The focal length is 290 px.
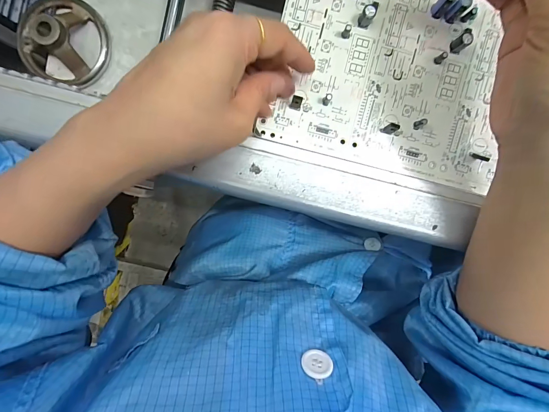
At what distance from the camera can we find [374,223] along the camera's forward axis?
0.23m

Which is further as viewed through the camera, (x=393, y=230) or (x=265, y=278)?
(x=265, y=278)

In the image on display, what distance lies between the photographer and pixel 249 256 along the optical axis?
33.3cm

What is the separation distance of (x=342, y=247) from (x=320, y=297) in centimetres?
14.6

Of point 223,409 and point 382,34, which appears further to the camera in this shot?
point 382,34

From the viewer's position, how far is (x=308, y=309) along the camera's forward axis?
228 mm

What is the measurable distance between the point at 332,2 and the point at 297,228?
0.808ft

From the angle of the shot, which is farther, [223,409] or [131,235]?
[131,235]

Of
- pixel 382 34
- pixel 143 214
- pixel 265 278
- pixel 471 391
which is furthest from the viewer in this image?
pixel 143 214

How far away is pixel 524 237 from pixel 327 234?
0.725 ft

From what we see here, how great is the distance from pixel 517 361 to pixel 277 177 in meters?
0.20

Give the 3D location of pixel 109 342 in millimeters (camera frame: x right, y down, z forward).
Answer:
(-124, 103, 220)

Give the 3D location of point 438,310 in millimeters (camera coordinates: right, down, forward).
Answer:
(135, 87, 241)

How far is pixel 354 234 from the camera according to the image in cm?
38.7

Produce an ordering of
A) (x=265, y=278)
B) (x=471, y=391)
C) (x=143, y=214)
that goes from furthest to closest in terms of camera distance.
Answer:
(x=143, y=214)
(x=265, y=278)
(x=471, y=391)

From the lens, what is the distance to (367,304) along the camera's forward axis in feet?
1.07

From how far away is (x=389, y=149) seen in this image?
0.24 m

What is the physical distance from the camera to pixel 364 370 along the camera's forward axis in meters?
0.19

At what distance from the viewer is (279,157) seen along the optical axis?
22.7 cm

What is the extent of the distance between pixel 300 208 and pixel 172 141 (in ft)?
0.39

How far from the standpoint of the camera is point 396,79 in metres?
0.23

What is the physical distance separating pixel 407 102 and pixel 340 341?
191 millimetres

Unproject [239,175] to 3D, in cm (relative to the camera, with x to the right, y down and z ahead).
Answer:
(-2.7, -2.3, 22.8)
